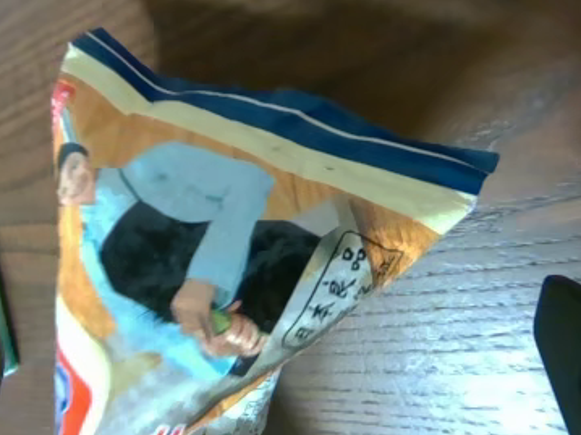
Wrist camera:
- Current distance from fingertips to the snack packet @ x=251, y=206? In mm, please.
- 27 mm.
